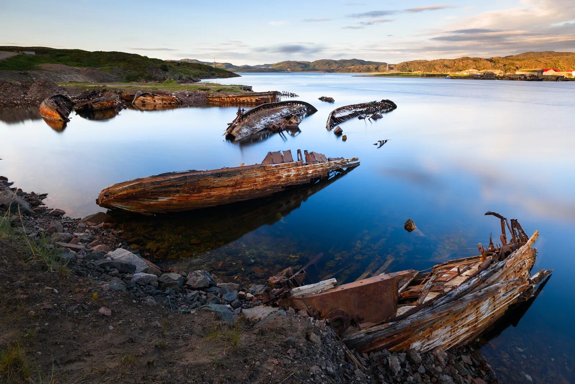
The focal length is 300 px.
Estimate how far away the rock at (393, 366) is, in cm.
474.2
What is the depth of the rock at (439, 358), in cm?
527.3
